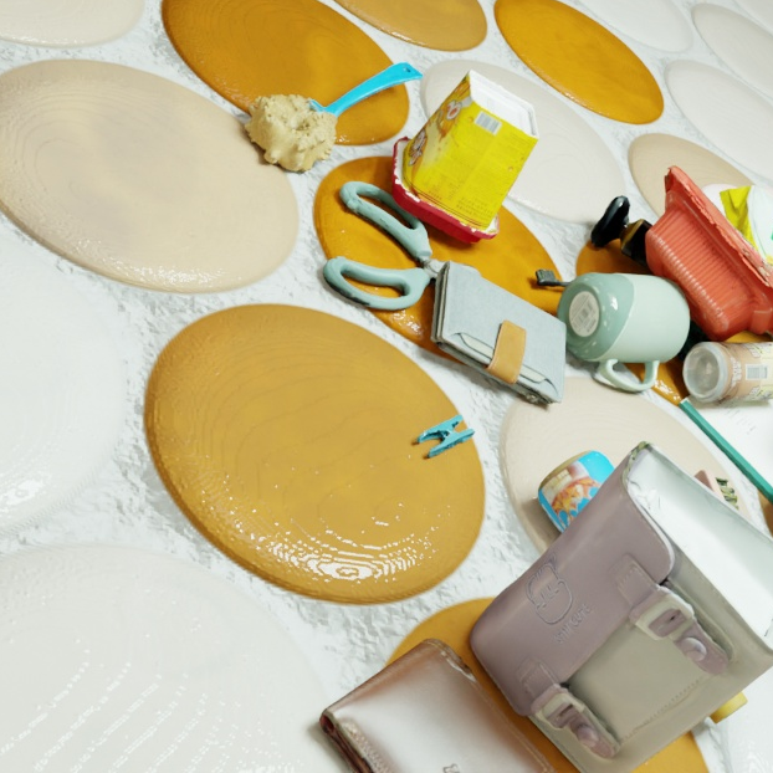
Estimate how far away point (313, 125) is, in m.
1.085
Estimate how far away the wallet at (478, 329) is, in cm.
99.6
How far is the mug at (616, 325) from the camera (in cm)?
107.4
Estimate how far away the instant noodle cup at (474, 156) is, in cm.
107.8
